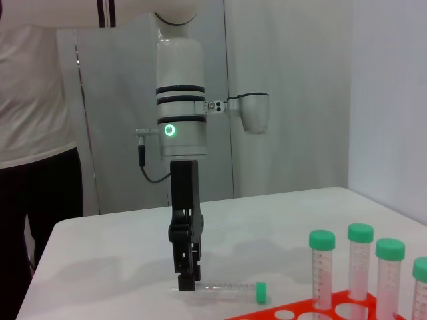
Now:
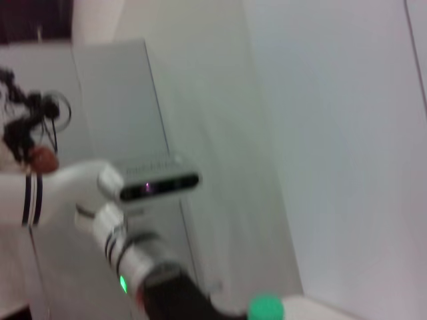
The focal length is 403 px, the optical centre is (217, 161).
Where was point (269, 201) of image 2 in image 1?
[326, 98]
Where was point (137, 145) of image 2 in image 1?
[194, 24]
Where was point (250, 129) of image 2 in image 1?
[323, 17]
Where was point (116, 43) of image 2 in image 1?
out of view
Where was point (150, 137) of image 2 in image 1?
[208, 18]
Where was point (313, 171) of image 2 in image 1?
[391, 62]
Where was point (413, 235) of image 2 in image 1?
out of view
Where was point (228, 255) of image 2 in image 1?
[269, 148]
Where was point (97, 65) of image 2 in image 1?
out of view
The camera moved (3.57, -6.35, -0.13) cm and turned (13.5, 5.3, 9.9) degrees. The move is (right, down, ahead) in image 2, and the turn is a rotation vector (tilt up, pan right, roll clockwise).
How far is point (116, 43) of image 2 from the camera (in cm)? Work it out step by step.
Match in image 1: out of view, so can't triangulate
Estimated depth: about 210.6 cm
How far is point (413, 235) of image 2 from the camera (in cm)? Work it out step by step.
Match in image 1: out of view, so can't triangulate
Estimated depth: about 58.4 cm
